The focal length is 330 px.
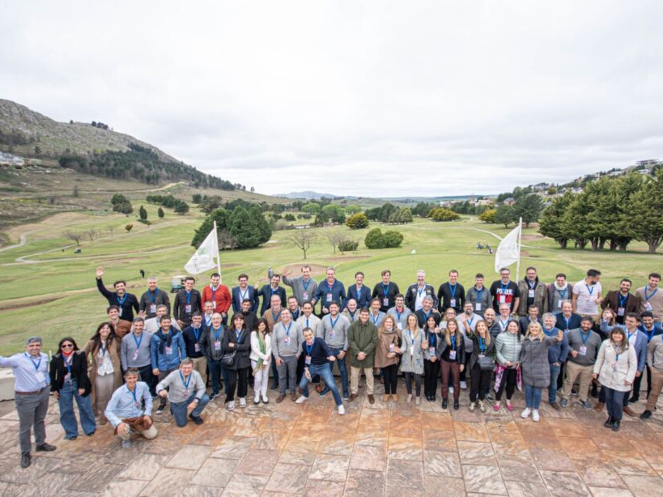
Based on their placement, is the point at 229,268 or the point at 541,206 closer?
the point at 229,268

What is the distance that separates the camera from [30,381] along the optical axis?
18.2 ft

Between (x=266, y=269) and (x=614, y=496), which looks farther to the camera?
(x=266, y=269)

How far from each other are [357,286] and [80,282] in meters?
25.1

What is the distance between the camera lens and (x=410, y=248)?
4010 centimetres

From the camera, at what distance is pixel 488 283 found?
14.4 meters

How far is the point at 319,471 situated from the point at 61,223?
75810mm

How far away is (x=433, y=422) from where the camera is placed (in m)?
5.60

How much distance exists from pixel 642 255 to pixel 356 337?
25486 millimetres

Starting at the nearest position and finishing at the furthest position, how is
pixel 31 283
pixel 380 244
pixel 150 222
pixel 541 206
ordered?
pixel 31 283
pixel 380 244
pixel 541 206
pixel 150 222

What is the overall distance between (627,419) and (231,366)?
7199 millimetres

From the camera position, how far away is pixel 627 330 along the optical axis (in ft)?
17.9

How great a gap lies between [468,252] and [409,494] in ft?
99.3

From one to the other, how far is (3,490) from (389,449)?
527 cm

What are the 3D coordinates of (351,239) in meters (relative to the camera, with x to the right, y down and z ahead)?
(3.39, -1.39, 50.87)

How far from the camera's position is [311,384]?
7.22 m

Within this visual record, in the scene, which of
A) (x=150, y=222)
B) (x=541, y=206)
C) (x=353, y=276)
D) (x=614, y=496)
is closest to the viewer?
(x=614, y=496)

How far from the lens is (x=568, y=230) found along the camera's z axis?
3079 cm

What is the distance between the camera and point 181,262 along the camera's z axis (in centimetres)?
3601

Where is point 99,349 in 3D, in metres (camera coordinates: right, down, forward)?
(-4.03, 1.78, 6.21)

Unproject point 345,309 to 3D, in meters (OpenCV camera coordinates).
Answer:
(0.37, 1.46, 7.83)

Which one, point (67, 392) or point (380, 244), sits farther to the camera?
point (380, 244)

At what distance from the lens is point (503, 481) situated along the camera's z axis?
425 centimetres
